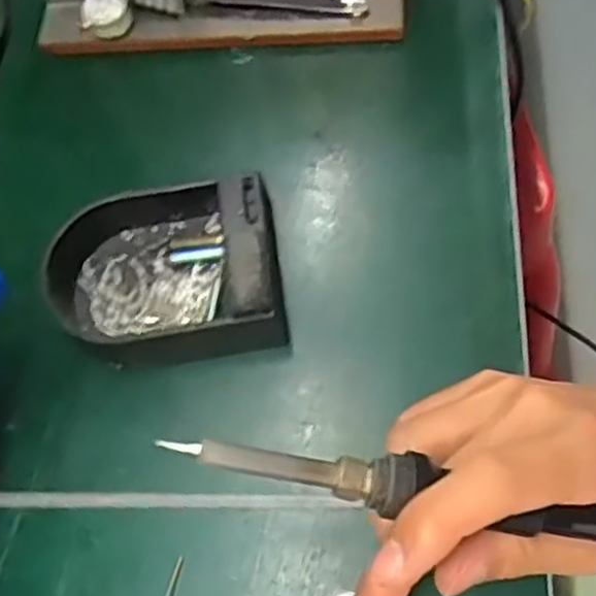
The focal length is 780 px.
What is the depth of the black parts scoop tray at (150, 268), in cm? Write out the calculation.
Edges: (44, 292), (277, 257)
True span ≈ 10.6 cm
Apparent span = √((277 − 44)² + (292 − 257)²) = 236 px
Distance from the camera = focal length × true span / apparent span = 780 × 10.6 / 236 = 35.0 cm
